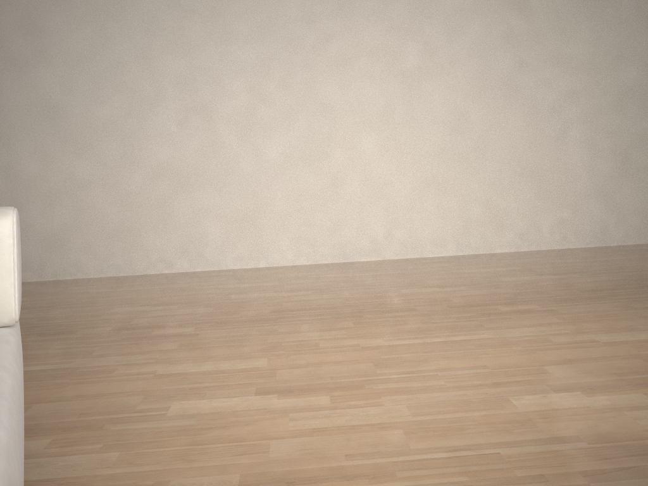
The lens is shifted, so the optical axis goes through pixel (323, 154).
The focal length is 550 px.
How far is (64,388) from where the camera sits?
1.71 meters

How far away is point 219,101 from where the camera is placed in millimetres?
4105

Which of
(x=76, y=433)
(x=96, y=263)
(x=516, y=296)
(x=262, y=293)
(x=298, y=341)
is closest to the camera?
(x=76, y=433)

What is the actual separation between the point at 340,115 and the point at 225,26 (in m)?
1.09

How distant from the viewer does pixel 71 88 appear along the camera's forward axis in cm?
405

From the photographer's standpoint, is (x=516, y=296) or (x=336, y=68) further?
(x=336, y=68)

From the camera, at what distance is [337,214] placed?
162 inches

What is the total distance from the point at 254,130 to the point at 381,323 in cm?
216

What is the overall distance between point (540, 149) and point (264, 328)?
2795mm

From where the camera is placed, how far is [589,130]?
4249 millimetres

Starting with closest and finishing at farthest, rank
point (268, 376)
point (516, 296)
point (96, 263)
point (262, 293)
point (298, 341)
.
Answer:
point (268, 376)
point (298, 341)
point (516, 296)
point (262, 293)
point (96, 263)

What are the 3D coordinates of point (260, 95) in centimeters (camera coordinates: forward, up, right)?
(413, 44, -47)

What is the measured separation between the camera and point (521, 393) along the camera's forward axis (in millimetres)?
1485

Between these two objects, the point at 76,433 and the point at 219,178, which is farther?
the point at 219,178

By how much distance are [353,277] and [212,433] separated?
213 centimetres

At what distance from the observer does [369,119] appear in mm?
4162

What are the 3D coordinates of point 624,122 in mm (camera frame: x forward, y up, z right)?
(4270, 246, 2314)

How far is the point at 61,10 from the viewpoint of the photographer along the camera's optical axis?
4.08m

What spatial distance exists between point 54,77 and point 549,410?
152 inches

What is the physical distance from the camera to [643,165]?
4.26 metres

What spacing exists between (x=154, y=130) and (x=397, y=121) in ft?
5.91

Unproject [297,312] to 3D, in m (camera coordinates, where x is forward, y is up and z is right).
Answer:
(2.56, -0.73, -0.12)

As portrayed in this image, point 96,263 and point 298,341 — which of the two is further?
point 96,263
